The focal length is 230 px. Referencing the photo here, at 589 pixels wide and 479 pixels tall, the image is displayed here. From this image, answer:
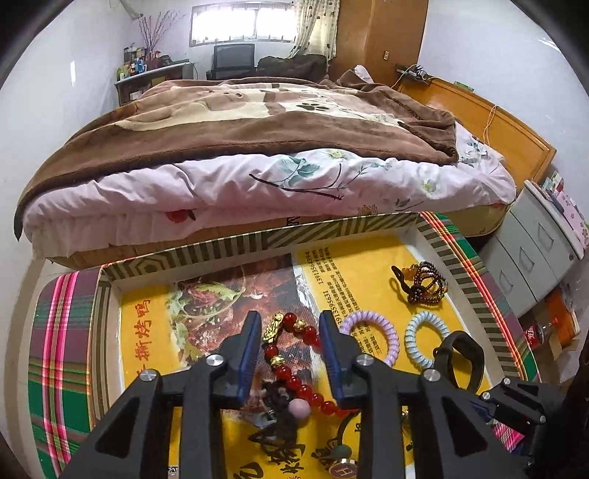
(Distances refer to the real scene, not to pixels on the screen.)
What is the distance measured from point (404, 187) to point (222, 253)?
18.63 inches

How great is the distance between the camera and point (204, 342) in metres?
0.149

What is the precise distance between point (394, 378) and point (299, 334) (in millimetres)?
101

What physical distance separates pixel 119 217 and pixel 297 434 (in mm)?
496

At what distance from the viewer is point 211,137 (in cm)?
46.8

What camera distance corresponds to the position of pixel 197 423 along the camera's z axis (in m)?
0.046

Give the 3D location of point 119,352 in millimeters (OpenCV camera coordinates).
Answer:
(-139, 76, 131)

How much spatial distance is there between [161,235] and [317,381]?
444 millimetres

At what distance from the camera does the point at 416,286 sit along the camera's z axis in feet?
0.598

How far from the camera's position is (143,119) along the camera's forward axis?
1.597 feet

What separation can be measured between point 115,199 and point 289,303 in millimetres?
423

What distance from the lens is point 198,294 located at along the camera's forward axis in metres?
0.174

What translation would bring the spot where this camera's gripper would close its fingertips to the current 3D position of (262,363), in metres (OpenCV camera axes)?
(-0.020, 0.038, 0.014)

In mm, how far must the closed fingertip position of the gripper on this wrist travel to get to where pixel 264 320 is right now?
43

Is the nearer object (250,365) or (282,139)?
(250,365)

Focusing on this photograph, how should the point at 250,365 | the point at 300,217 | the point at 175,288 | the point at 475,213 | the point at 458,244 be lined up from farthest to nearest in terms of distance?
the point at 475,213 → the point at 300,217 → the point at 458,244 → the point at 175,288 → the point at 250,365

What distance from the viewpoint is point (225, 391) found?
0.064 metres

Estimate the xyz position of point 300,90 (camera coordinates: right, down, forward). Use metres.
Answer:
(0.056, -1.054, 1.144)

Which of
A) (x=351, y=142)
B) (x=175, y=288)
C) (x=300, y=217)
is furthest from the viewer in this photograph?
(x=351, y=142)

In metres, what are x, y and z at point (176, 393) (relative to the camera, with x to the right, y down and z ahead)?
(-0.040, 0.047, 0.060)

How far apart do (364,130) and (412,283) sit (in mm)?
673

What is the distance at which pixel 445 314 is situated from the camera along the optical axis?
18.2 cm

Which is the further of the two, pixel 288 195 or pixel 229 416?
pixel 288 195

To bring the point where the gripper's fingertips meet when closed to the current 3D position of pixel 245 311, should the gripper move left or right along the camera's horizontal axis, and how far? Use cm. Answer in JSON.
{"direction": "left", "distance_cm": 3.5}

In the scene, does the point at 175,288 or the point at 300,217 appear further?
the point at 300,217

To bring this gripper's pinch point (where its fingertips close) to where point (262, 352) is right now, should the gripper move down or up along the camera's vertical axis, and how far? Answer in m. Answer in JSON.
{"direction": "down", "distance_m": 0.032}

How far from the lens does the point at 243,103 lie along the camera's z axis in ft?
2.292
